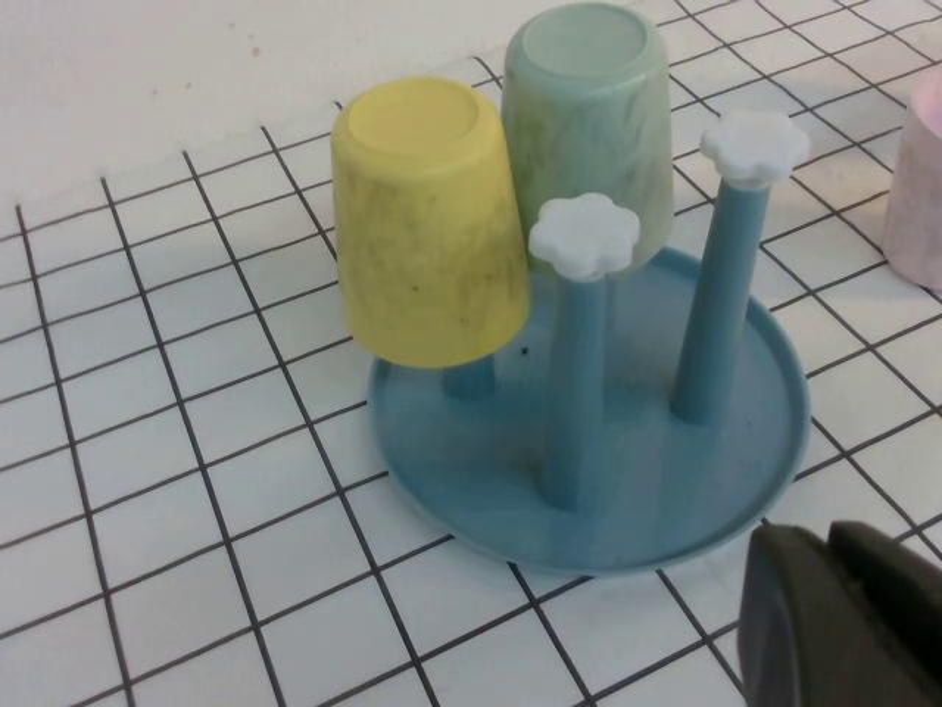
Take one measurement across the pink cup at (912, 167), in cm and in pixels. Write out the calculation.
Actual size ≈ 8.7 cm
Endpoints: (912, 96), (912, 280)
Apparent size = 280 - 96 = 184 px
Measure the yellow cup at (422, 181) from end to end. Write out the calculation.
Actual size ≈ 10.6 cm
Endpoints: (411, 78), (443, 366)
Apparent size = sqrt((443 - 411)^2 + (366 - 78)^2) = 290 px
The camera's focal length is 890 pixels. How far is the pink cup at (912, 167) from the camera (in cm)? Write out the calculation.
Distance = focal length * actual size / apparent size = 890 * 8.7 / 184 = 42.1 cm
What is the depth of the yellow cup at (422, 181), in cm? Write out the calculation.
Distance = focal length * actual size / apparent size = 890 * 10.6 / 290 = 32.5 cm
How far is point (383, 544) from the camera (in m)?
0.363
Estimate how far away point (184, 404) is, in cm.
41.8
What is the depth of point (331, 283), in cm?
46.7
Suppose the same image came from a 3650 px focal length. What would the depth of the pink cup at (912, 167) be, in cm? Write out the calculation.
Distance = focal length * actual size / apparent size = 3650 * 8.7 / 184 = 172.6 cm
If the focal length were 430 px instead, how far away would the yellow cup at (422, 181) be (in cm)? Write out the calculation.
Distance = focal length * actual size / apparent size = 430 * 10.6 / 290 = 15.7 cm
